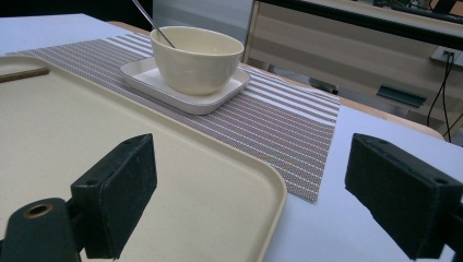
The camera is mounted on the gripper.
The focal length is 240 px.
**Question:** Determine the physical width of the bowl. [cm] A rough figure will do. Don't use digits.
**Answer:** ten centimetres

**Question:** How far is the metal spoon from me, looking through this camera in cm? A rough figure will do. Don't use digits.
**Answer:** thirty centimetres

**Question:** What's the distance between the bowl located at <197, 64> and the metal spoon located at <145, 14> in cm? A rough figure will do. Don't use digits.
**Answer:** eleven centimetres

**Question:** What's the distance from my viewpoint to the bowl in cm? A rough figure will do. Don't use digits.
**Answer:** twenty-seven centimetres

